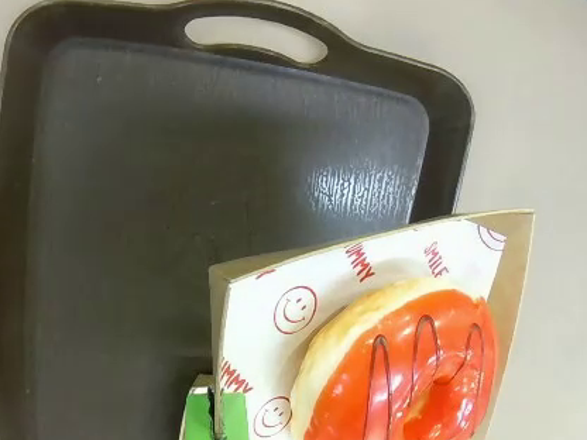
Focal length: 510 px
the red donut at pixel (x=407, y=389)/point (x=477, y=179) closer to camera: red donut at pixel (x=407, y=389)
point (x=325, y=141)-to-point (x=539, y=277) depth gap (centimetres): 8
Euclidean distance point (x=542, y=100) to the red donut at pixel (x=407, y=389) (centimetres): 30
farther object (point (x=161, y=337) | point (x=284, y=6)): point (x=161, y=337)
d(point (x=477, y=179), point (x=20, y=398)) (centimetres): 38
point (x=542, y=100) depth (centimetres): 37
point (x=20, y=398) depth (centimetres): 32
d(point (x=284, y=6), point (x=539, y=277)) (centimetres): 30
